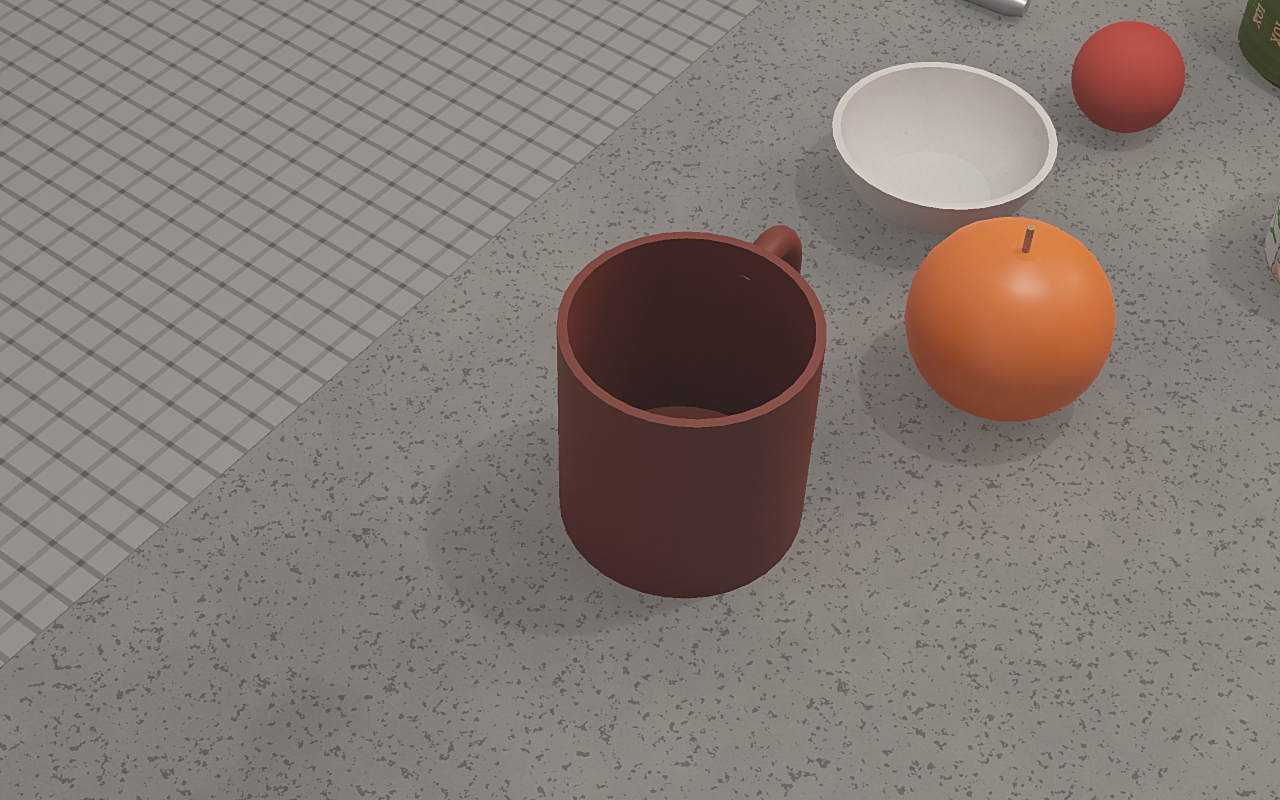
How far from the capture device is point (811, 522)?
61.8 cm

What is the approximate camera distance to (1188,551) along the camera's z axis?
2.012 ft

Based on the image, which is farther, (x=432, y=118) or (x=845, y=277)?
(x=432, y=118)

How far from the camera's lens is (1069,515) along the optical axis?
24.49 inches

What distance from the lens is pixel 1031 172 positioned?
2.314 feet

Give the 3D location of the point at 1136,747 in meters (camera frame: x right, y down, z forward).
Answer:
(0.147, 0.103, 0.565)

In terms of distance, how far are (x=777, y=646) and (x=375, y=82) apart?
1.33 meters

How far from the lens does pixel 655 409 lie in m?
0.64

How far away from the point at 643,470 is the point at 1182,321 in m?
0.24

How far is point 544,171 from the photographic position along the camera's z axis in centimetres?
175.1

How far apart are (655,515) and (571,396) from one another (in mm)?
44

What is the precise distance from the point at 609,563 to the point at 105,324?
43.84 inches

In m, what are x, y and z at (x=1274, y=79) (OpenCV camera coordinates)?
(0.254, -0.128, 0.762)

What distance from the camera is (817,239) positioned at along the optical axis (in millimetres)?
706

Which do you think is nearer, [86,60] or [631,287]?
[631,287]

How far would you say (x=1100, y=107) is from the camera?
0.73 metres
